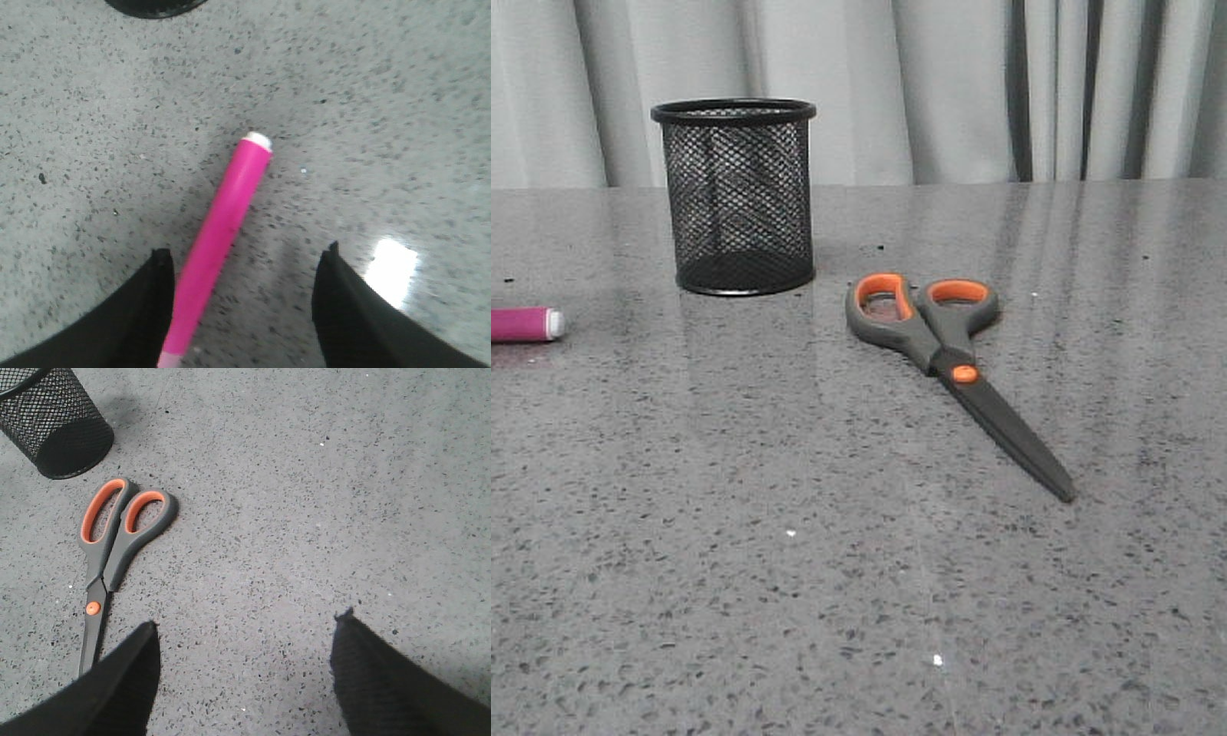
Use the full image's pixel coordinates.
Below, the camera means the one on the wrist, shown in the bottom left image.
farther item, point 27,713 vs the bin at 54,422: The bin at 54,422
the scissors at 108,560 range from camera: 29 centimetres
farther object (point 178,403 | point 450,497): Point 178,403
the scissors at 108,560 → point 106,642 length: 6 centimetres
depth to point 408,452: 30 centimetres
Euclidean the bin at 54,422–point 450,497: 33 centimetres
